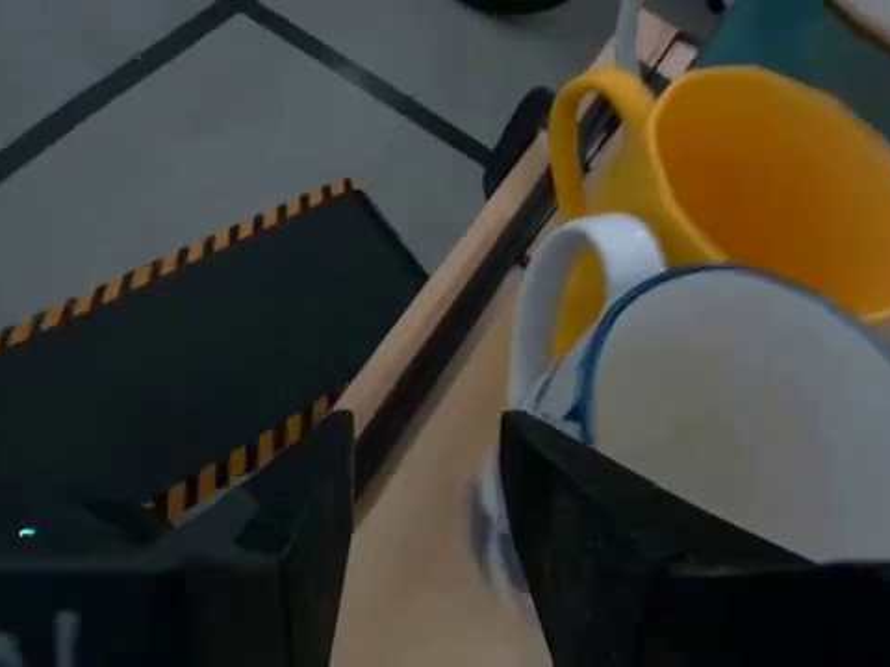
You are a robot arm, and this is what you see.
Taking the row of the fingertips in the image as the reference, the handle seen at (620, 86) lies above it.
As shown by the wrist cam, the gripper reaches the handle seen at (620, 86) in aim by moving up.
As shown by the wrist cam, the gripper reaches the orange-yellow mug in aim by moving up.
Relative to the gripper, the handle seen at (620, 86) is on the right.
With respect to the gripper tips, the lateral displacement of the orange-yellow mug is 0.119 m to the right.
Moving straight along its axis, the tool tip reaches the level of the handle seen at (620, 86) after 0.104 m.
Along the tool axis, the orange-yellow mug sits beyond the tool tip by 0.110 m.
